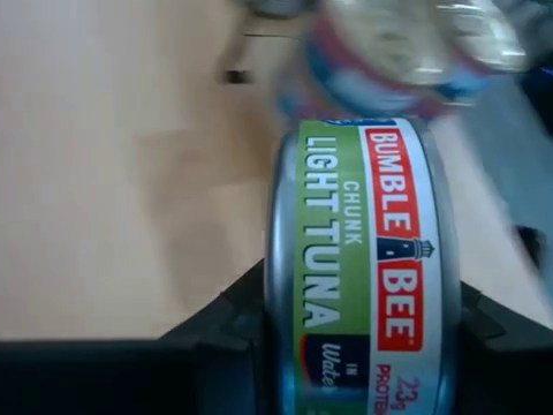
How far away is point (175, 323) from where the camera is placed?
232 mm

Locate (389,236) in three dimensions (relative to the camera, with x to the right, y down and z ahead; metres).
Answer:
(0.022, 0.006, 0.073)

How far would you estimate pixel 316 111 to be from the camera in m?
0.236

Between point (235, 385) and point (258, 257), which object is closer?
point (235, 385)

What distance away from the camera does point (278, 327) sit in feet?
0.240

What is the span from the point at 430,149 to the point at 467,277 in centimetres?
24.6

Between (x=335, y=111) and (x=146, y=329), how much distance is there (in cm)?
17.2

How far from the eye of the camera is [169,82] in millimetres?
294

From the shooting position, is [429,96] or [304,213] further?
[429,96]

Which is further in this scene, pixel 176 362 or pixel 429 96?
pixel 429 96

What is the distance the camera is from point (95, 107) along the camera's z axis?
0.858 feet

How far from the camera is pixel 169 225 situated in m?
0.253

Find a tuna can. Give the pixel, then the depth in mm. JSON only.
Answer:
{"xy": [362, 254], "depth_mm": 72}

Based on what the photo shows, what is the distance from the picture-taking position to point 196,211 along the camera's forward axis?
264 millimetres

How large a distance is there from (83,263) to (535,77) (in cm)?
295.3

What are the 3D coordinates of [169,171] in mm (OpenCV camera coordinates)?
(-74, -25, 267)

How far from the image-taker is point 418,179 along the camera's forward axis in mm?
78

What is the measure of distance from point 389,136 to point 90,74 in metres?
0.252
